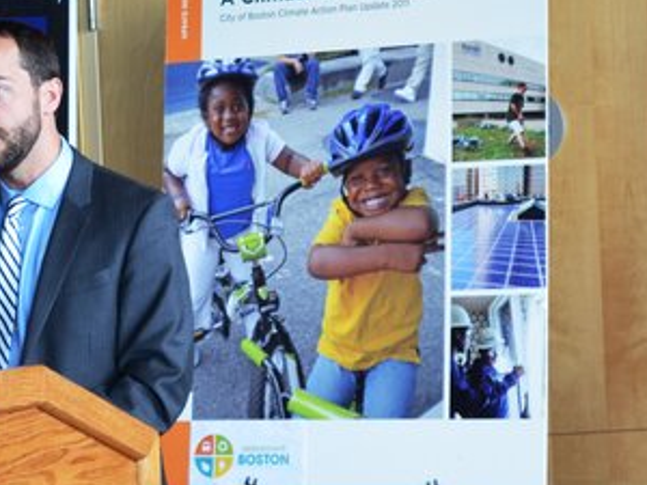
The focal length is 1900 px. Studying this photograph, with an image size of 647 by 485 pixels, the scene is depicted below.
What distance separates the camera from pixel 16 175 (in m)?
3.25

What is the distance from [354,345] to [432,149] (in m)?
0.49

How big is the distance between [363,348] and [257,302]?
289 mm

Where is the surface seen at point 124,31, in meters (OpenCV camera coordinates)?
(-0.56, -0.59, 5.28)

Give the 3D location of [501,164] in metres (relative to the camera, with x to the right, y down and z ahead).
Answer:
(0.41, -0.18, 4.44)

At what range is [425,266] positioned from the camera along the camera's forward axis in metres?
4.44

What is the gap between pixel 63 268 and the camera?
3170 millimetres

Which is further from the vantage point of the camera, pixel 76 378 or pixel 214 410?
pixel 214 410

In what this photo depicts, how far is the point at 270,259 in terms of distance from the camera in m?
4.59

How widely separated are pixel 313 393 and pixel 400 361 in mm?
223

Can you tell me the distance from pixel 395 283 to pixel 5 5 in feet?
3.92

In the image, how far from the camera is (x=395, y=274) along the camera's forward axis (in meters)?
4.47

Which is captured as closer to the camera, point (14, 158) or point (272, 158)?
point (14, 158)

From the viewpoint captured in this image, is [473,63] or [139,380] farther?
[473,63]

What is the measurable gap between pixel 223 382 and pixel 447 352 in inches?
21.8

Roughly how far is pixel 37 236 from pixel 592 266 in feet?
6.92

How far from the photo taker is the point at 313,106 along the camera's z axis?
4599 mm

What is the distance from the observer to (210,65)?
468 cm

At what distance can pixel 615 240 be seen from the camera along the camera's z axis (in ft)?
16.4

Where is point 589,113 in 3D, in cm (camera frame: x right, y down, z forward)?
(69, -34, 500)

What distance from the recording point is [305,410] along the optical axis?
14.8ft
